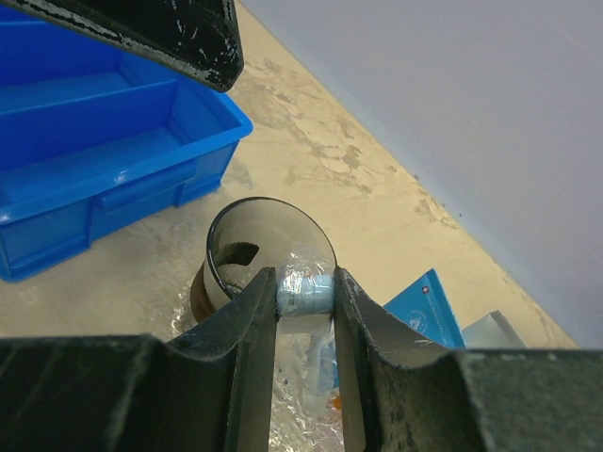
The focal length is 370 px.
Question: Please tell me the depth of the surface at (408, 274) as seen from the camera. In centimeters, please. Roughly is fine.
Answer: The camera is 43 cm from the surface at (408, 274).

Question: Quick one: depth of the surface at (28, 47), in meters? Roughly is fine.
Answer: Roughly 0.30 m from the viewpoint.

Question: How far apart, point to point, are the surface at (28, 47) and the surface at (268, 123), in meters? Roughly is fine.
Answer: 0.24 m or so.

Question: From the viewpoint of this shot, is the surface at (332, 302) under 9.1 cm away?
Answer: No.

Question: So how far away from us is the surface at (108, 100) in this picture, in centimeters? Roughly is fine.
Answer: It's roughly 29 cm from the lens.

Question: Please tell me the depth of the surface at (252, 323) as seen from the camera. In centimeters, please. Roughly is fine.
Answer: The depth is 9 cm.

